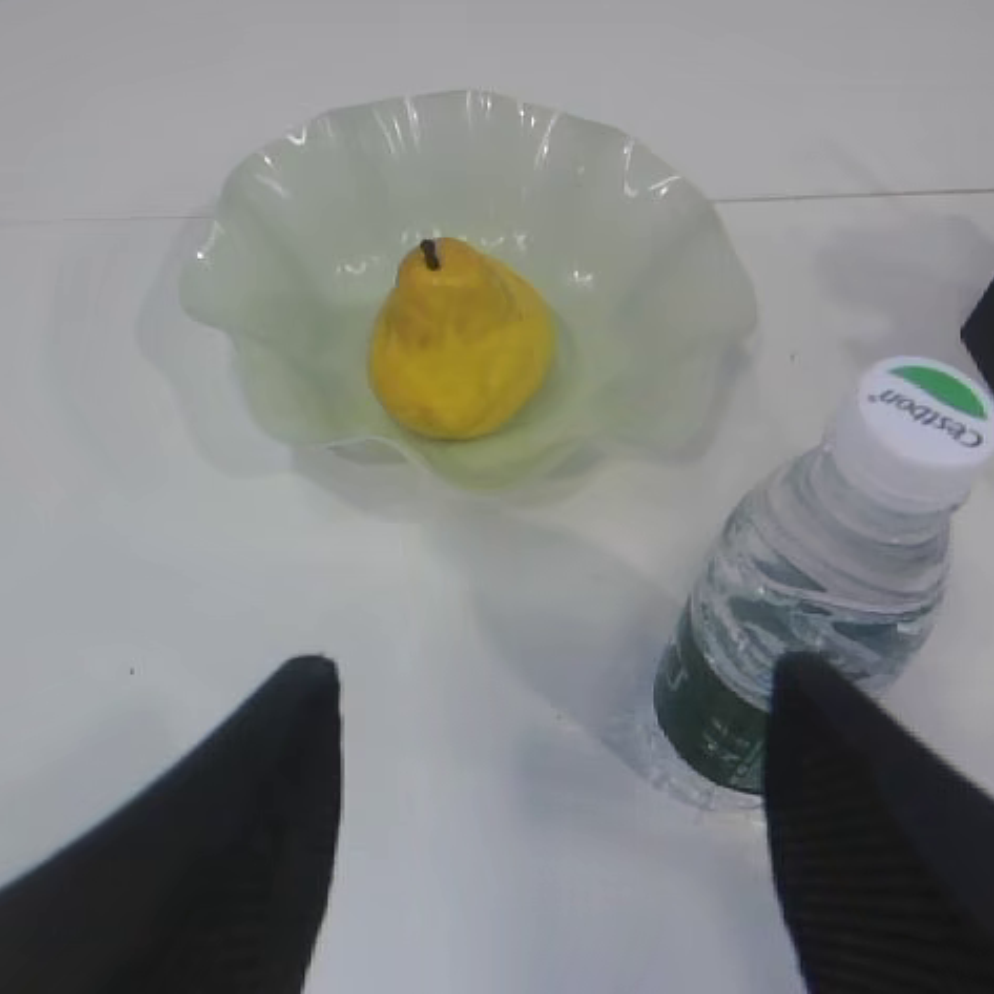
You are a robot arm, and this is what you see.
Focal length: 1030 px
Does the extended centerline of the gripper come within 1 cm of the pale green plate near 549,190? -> no
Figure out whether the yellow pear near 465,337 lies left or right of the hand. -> left
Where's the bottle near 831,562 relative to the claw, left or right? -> right
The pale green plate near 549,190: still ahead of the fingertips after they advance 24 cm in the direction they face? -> yes
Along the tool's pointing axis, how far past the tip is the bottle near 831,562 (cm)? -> 11.7 cm
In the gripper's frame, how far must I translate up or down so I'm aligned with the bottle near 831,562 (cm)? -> 3.4 cm down
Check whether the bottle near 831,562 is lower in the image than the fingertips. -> no
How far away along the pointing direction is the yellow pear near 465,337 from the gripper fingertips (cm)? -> 26.1 cm
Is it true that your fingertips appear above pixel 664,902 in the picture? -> yes
